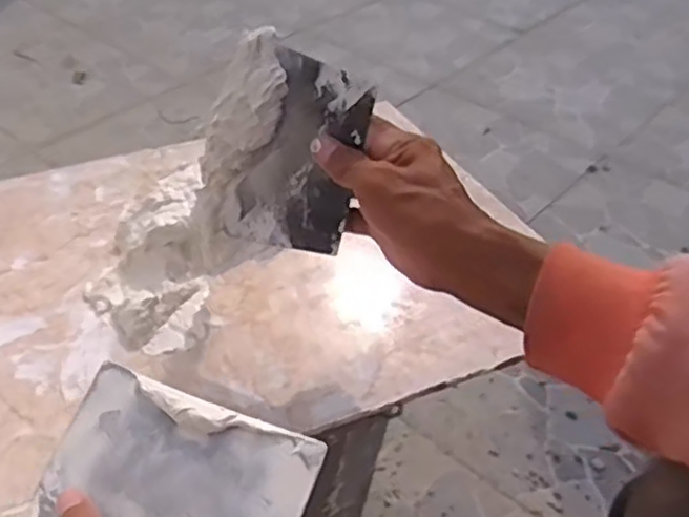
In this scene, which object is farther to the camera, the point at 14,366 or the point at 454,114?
the point at 454,114

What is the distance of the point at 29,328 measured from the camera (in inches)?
20.69

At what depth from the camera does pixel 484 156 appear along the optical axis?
1.567m

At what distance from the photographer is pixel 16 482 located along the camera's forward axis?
431 millimetres

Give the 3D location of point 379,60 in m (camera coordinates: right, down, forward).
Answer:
(0.078, -0.470, 1.761)

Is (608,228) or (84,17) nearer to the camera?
(608,228)

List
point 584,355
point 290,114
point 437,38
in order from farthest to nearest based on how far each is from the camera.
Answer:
point 437,38 > point 290,114 > point 584,355

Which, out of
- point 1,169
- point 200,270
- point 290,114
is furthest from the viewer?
point 1,169

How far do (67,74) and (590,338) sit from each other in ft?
4.612

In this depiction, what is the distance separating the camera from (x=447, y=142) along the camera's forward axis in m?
1.601

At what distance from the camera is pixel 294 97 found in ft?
1.553

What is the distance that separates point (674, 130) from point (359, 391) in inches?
55.15

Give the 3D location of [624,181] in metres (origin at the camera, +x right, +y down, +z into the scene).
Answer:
(0.532, -0.151, 1.507)

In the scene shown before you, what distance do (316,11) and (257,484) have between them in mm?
1715

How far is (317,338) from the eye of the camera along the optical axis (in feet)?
1.810

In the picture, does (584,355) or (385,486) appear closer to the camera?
(584,355)

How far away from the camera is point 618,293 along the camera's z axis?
39.3 cm

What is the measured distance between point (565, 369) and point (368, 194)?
5.68 inches

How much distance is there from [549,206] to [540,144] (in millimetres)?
171

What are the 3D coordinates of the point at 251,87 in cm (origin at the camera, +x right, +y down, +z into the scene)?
(-5.9, -10.8, 45.9)

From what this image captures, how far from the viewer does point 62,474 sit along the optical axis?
36.9 centimetres

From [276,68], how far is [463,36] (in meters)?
1.497

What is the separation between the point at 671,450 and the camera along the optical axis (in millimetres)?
379
